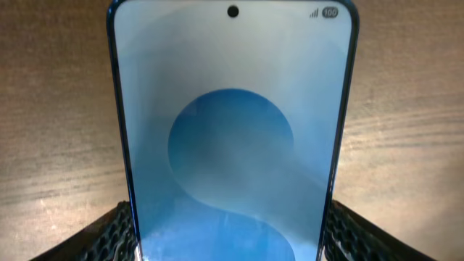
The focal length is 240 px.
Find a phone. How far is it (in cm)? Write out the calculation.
Location: (233, 68)
Opposite edges: (120, 130), (341, 130)
Size in pixels = 341 − 120 = 221 px
True size ≈ 7.8 cm
Distance from the camera = focal length × true size / size in pixels = 240 × 7.8 / 221 = 8.5 cm
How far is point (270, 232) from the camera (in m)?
0.10
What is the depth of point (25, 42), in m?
0.13
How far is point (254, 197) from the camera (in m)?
0.09
